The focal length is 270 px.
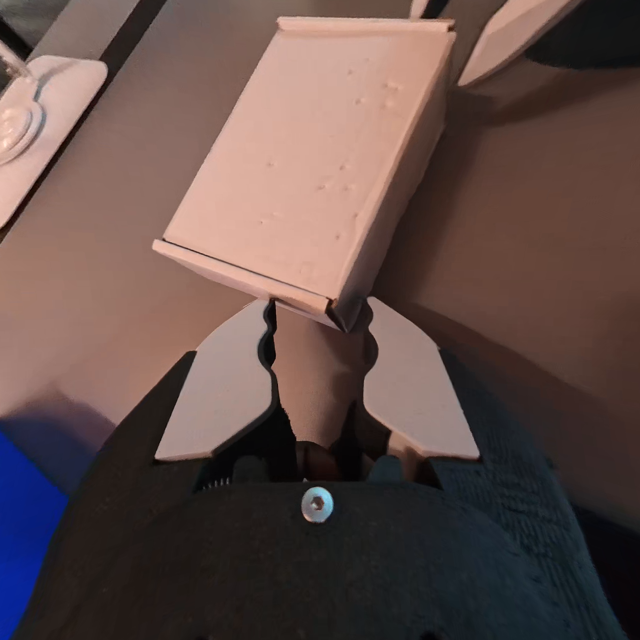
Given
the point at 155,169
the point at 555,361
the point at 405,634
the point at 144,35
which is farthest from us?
the point at 144,35

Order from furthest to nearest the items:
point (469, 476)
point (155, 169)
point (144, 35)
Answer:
1. point (144, 35)
2. point (155, 169)
3. point (469, 476)

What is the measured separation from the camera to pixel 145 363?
0.620ft

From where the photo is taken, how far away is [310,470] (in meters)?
0.14

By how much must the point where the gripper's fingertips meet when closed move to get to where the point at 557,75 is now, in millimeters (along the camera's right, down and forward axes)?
(149, -143, 24)

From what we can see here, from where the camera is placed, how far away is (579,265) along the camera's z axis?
13.9 cm

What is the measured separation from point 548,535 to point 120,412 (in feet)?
0.74

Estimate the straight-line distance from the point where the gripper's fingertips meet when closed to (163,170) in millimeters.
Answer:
205

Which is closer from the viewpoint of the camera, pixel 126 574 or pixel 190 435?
pixel 126 574

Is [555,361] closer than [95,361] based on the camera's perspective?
Yes

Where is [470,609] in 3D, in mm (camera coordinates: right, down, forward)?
(21, 41, 38)

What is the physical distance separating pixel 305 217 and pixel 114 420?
18.7 cm

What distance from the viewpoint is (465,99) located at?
0.18 metres

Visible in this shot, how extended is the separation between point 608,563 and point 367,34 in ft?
0.85

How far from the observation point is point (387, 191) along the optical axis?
4.72 inches

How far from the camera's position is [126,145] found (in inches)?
10.12

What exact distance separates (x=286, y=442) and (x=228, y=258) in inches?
4.10

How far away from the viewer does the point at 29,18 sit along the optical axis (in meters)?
2.14

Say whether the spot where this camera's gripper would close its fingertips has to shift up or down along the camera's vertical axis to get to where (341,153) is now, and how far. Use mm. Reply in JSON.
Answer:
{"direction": "up", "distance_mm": 70}

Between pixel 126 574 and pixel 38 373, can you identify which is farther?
pixel 38 373

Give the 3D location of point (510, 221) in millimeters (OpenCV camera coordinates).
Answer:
(109, -56, 153)

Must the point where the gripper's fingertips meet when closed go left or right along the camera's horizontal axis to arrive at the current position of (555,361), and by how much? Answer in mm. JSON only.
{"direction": "right", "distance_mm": 116}

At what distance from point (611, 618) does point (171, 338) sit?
21.3cm

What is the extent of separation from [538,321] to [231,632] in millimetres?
165

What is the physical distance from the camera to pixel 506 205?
0.15 meters

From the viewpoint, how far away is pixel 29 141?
0.29m

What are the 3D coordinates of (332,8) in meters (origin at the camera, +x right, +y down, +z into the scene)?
(0.011, -0.271, 0.234)
